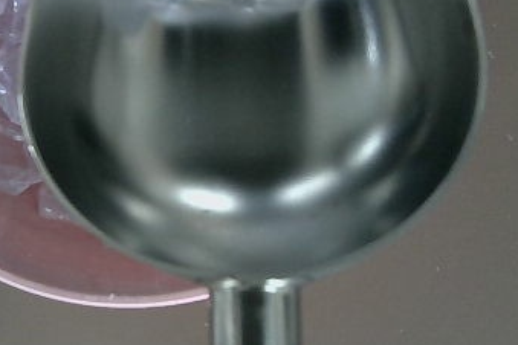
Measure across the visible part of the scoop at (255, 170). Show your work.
Physical span ≈ 8.2 cm
Opposite edges: (43, 170), (448, 170)
Span in the image = 448 − 43 = 405 px
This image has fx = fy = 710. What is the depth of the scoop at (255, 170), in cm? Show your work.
Depth = focal length × physical span / span in the image = 710 × 8.2 / 405 = 14.4 cm
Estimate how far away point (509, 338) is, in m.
0.287
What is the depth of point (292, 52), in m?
0.152
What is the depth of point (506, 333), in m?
0.287
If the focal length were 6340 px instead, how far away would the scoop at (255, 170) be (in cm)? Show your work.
Depth = focal length × physical span / span in the image = 6340 × 8.2 / 405 = 128.4 cm
